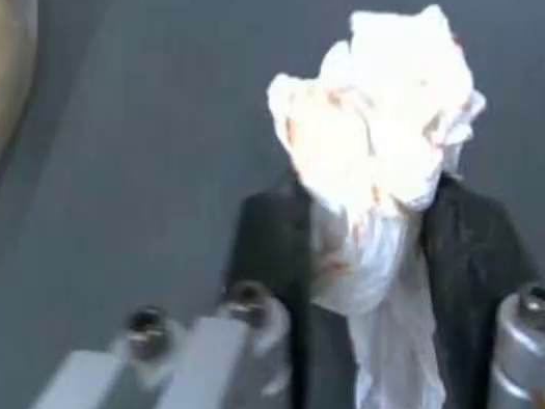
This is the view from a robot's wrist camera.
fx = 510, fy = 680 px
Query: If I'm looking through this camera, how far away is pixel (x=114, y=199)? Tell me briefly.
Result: The camera is 12.6 cm from pixel (x=114, y=199).
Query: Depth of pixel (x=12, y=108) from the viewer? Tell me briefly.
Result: Its depth is about 12.7 cm.
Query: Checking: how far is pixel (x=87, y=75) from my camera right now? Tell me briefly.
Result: The depth is 13.8 cm.
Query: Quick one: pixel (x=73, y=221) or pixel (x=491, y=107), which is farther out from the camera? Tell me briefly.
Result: Pixel (x=491, y=107) is the more distant one.
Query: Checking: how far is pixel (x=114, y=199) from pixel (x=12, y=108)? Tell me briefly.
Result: About 2.9 cm.
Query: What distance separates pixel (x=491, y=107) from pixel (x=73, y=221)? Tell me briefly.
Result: Looks like 11.9 cm.
